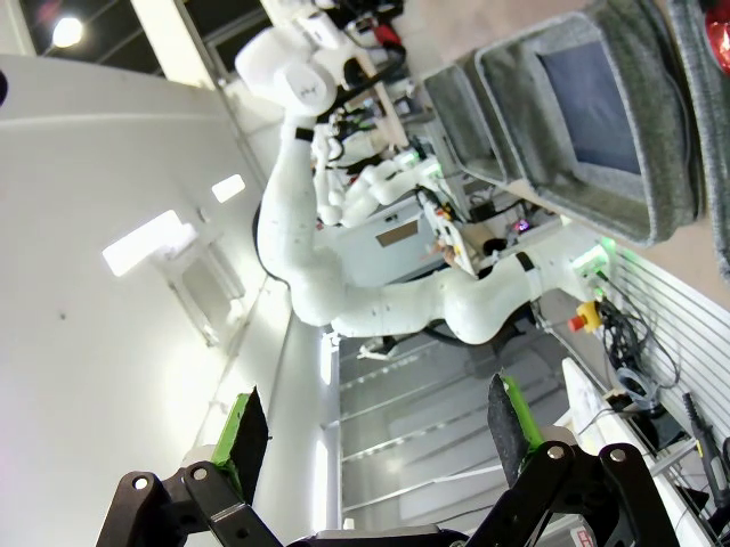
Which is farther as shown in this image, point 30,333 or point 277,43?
point 30,333

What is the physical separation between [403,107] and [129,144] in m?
2.015

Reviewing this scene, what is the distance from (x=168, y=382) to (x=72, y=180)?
1291 mm

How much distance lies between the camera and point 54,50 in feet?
11.801

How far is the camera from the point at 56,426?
1291 millimetres

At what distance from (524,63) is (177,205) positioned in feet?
10.199

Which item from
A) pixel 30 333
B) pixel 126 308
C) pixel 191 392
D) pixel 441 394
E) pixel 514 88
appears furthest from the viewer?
pixel 441 394

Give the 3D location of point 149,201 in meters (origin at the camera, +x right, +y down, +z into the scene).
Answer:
(-1.510, -0.611, 2.703)

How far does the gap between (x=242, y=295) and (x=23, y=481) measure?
2.429 metres

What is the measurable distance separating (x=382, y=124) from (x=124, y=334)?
1.972 metres

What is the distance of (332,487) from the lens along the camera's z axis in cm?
307.5

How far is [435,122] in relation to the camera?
2.093m

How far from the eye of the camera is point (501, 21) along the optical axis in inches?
20.11

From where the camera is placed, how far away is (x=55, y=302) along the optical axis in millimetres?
1557

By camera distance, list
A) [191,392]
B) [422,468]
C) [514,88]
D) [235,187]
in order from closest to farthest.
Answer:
[514,88], [191,392], [422,468], [235,187]

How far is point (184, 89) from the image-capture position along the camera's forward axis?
4.131 meters

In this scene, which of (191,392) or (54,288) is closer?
(54,288)

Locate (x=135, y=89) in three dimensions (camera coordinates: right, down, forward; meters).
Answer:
(-1.959, -1.714, 2.986)

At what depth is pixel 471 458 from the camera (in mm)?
3144

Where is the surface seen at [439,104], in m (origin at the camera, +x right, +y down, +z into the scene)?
(0.171, -0.392, 0.831)

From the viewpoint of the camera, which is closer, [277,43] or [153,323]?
[277,43]

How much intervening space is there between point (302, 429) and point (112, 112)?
9.738 feet

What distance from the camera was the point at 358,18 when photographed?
0.613m
